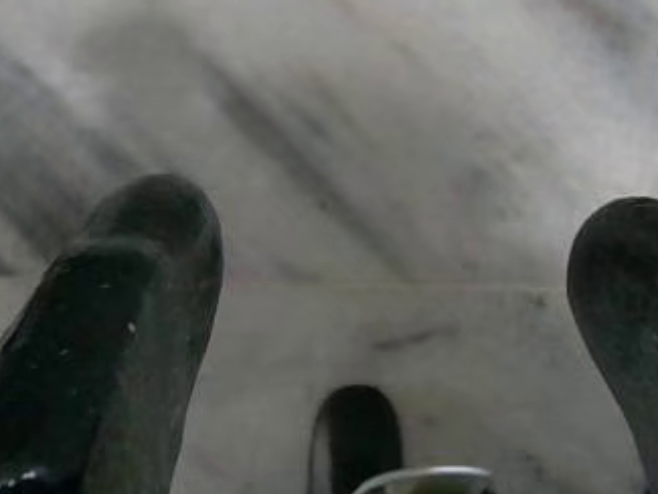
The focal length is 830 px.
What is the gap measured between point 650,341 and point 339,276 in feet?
1.86

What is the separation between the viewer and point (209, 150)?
65.1 centimetres

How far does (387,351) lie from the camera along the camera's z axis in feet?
2.13

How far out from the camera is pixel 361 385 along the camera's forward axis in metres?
0.64

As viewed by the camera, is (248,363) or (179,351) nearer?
(179,351)

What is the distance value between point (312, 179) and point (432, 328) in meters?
0.15

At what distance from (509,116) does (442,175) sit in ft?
0.25

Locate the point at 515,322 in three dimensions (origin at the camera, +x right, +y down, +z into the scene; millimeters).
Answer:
(147, 59, 658)

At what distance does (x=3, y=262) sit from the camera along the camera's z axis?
2.105 ft

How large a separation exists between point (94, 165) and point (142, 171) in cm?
3.9

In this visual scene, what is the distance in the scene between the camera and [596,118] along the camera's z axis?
675 millimetres

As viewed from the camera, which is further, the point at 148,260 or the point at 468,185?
the point at 468,185

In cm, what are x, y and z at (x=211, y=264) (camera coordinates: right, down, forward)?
(-1.4, 0.2, 9.7)

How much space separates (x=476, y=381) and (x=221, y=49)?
33.2 cm

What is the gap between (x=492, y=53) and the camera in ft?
2.21

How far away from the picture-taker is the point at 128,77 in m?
0.65

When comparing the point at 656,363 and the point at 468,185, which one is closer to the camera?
the point at 656,363

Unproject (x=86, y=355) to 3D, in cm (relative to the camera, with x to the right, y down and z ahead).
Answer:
(-1.8, 0.8, 6.3)

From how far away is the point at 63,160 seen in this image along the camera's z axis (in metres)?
0.65

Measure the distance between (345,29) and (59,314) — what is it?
0.63 meters

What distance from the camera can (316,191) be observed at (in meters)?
0.65
